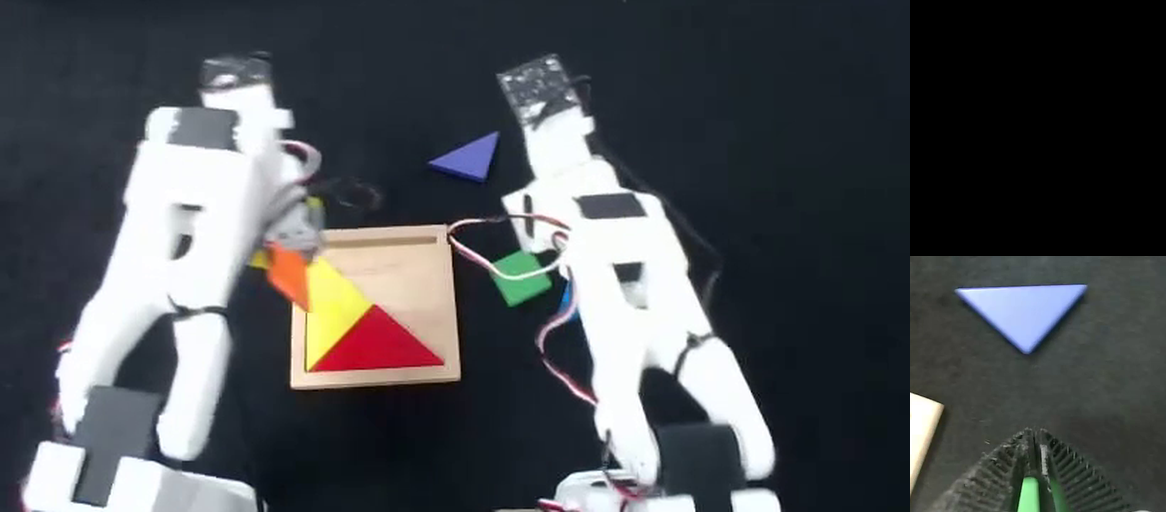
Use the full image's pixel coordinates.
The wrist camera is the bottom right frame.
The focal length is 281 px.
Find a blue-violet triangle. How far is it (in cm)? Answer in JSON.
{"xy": [1025, 308], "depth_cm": 14.8}
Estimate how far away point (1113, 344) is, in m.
0.162
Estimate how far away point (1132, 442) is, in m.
0.164
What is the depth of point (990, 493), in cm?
9.0
